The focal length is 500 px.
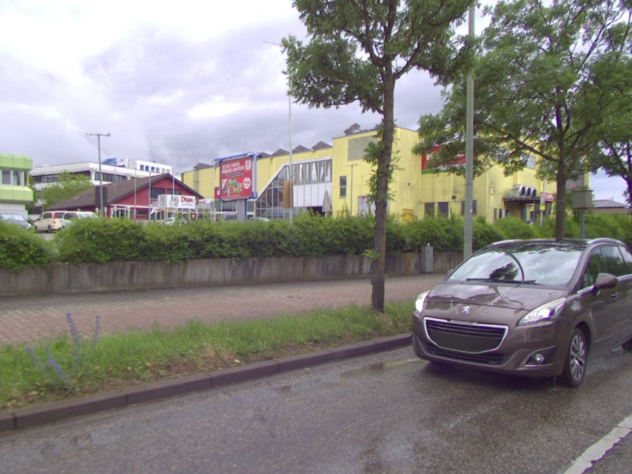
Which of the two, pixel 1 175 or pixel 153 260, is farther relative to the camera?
pixel 1 175

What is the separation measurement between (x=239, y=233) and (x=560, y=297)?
954 centimetres

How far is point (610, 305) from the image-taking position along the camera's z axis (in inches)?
256

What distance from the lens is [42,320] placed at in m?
7.38

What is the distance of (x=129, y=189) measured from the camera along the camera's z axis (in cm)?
5998

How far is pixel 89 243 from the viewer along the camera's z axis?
10.9 meters

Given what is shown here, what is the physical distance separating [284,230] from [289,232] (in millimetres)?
352

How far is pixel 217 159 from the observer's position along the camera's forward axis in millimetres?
35417

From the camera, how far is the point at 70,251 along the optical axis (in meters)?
10.5

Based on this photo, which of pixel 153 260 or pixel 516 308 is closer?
pixel 516 308

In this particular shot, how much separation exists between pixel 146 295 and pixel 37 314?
289 centimetres

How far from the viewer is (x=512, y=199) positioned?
51923mm

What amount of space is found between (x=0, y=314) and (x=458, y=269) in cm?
717

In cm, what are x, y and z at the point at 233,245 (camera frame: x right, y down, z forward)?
(-236, 24, 1411)

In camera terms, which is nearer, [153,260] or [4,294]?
[4,294]

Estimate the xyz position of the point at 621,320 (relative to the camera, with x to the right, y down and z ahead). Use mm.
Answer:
(3771, 1006, 6854)

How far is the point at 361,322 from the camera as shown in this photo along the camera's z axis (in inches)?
318

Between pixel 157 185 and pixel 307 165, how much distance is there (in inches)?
763

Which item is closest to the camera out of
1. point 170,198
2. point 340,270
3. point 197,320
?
point 197,320

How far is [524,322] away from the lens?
5585mm

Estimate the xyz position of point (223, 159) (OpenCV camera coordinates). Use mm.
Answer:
(-6800, -5462, 36176)

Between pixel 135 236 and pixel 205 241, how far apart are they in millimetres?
2007

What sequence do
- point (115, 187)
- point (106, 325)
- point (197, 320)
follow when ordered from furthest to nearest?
point (115, 187), point (197, 320), point (106, 325)
